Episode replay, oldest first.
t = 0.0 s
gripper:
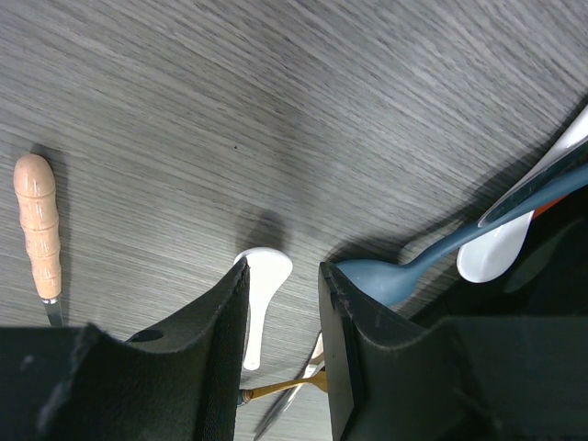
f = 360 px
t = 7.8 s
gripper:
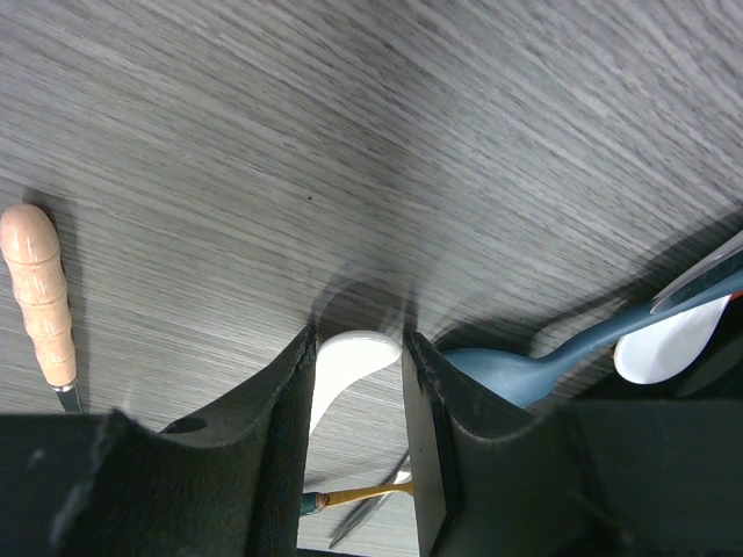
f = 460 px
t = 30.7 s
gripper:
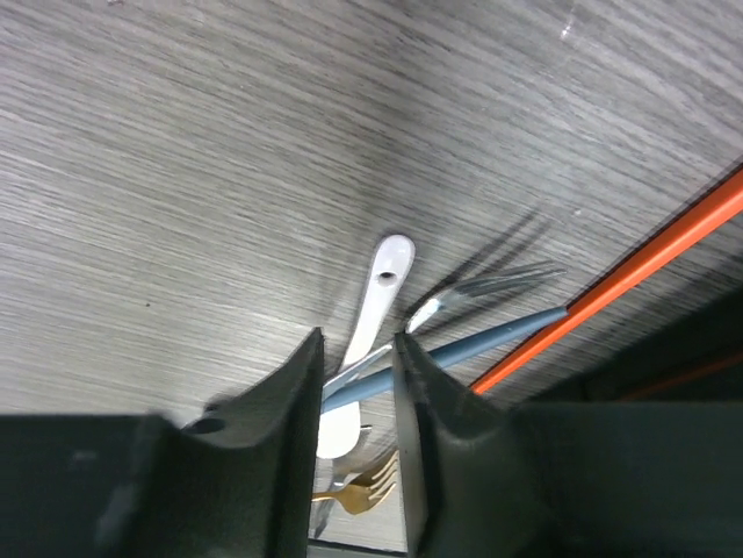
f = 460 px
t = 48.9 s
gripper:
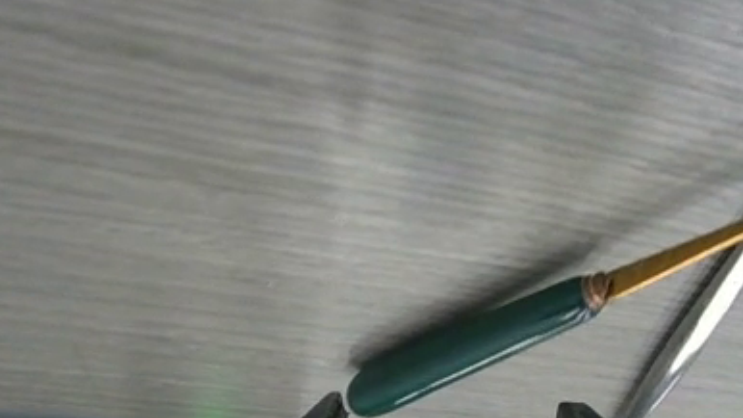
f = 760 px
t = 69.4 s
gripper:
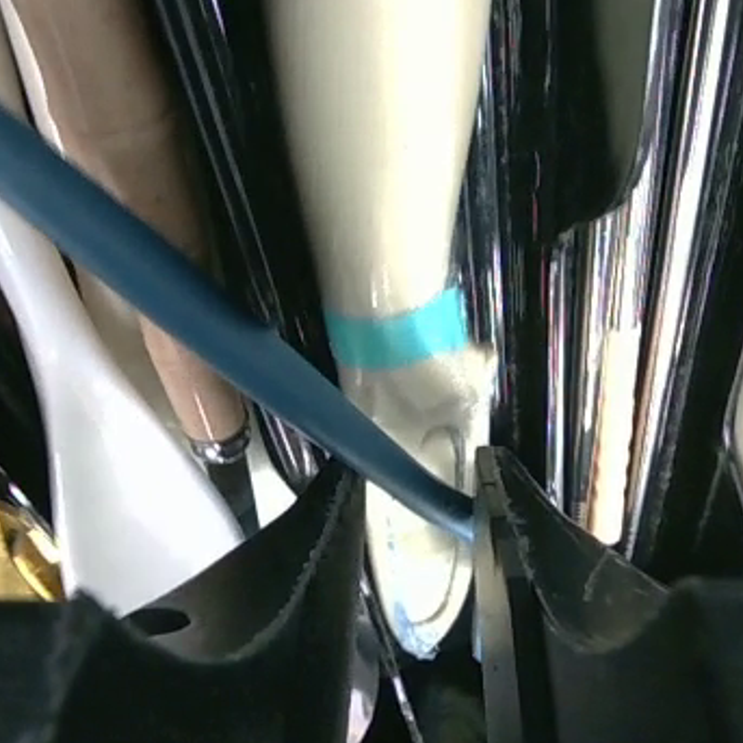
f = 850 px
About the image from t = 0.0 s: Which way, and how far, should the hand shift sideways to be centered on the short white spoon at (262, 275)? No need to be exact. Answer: Left: 1 centimetre.
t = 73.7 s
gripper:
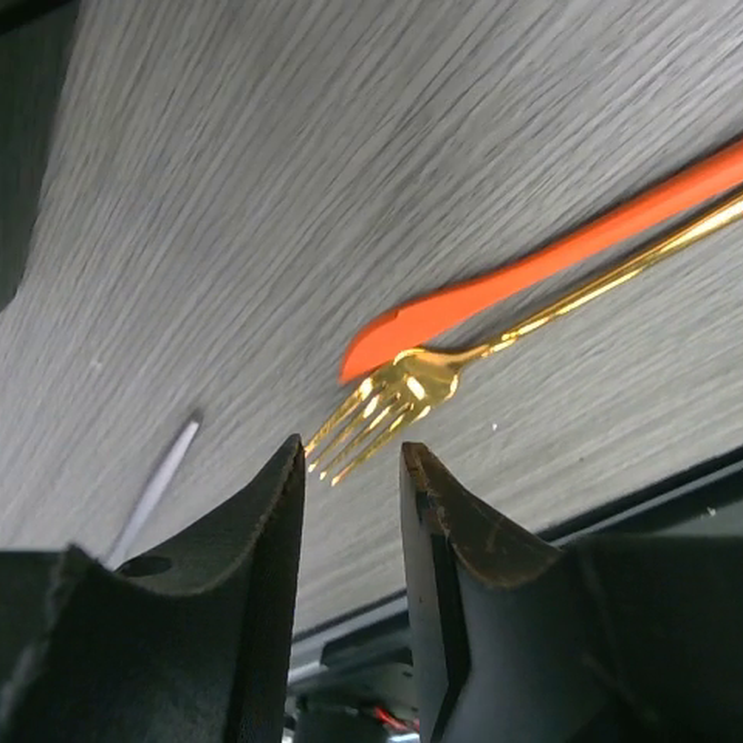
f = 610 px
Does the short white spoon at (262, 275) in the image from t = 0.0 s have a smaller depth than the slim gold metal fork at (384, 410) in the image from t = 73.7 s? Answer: Yes.
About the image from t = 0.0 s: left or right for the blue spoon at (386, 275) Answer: Right.
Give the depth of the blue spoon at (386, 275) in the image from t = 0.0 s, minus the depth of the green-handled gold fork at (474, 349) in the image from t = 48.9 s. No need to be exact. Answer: -3 centimetres.
